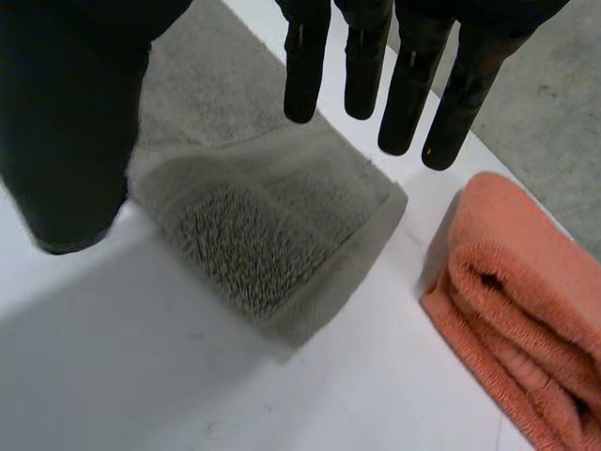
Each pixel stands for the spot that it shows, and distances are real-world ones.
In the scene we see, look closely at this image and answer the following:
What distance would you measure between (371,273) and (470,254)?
0.060 m

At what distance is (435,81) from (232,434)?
1.973 ft

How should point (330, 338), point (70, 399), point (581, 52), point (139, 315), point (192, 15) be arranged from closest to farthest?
point (70, 399) < point (139, 315) < point (330, 338) < point (192, 15) < point (581, 52)

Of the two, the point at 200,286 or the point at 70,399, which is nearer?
the point at 70,399

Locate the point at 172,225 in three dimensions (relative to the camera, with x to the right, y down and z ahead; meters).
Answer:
(-0.059, 0.002, 0.176)

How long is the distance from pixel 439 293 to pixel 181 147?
0.181m

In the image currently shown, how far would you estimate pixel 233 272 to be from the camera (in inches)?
7.08

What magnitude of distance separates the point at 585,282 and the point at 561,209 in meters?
0.351

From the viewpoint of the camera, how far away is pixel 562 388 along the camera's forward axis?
221mm

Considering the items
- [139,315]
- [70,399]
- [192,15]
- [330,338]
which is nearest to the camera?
[70,399]

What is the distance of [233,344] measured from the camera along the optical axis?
159mm

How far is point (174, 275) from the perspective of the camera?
0.533 feet

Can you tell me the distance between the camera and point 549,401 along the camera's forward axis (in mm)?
220

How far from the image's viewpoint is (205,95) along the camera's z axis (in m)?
0.243

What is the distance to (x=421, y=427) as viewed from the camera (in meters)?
0.190

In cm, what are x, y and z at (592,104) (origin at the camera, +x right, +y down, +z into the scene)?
(40.5, -16.2, 50.4)

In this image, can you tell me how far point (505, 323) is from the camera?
0.208 m

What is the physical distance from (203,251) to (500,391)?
198mm

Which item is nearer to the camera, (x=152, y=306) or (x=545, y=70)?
(x=152, y=306)

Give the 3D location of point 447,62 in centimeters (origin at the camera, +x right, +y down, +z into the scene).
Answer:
(23.4, -24.9, 57.3)

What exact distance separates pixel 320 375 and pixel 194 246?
0.279 ft

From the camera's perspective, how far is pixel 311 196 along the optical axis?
9.58 inches

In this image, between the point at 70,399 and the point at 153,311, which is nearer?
the point at 70,399
